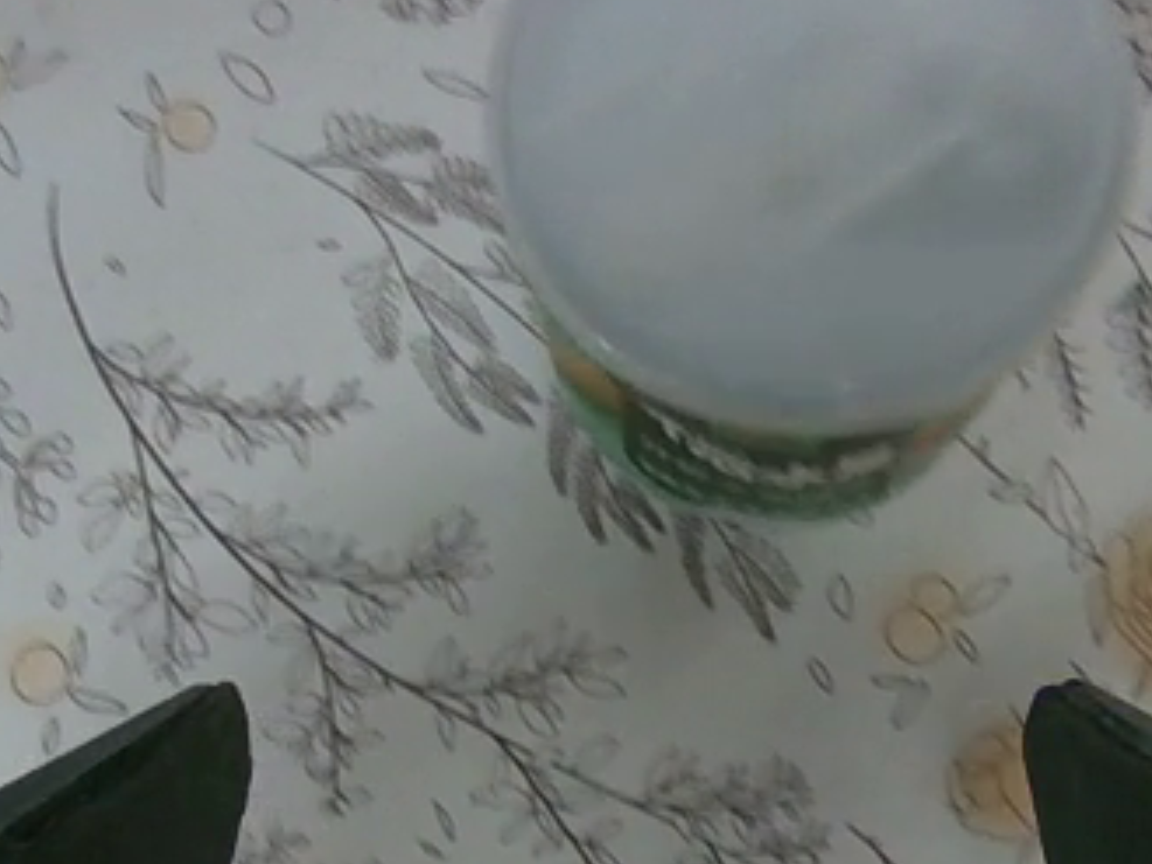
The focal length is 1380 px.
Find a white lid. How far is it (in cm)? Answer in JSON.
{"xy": [817, 96], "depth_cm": 14.2}
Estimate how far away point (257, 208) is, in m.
0.216
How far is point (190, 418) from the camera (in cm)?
21.0
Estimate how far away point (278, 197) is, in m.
0.217
